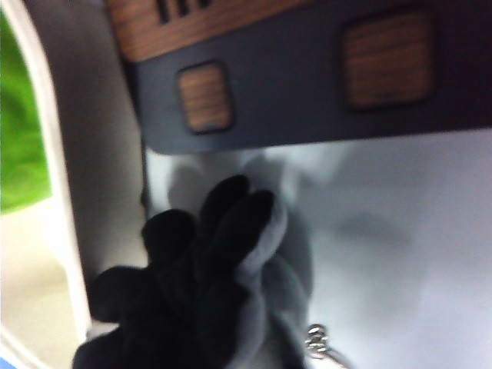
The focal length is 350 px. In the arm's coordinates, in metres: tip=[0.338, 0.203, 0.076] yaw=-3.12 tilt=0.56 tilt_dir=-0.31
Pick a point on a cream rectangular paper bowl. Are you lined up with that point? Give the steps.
Cream rectangular paper bowl: pixel (91, 218)
Where the gripper would land: (217, 319)
Offset right in the image ≈ -0.043 m
Offset up in the image ≈ 0.020 m
Image right, in the arm's axes = (cos(yaw), sin(yaw)) = (cos(-3.12), sin(-3.12)) = (-1.000, -0.022)
Image up, in the arm's axes = (-sin(yaw), cos(yaw)) = (0.022, -1.000)
Move = offset right × image right + offset up × image up = -0.043 × (-1.000, -0.022) + 0.020 × (0.022, -1.000) = (0.043, -0.019) m
Target = tip + move = (0.338, 0.203) + (0.043, -0.019) = (0.381, 0.184) m
Length of the move = √(0.043² + (-0.019)²) = 0.047 m
Lined up (within 0.02 m)? 0.047 ≥ 0.02, so no
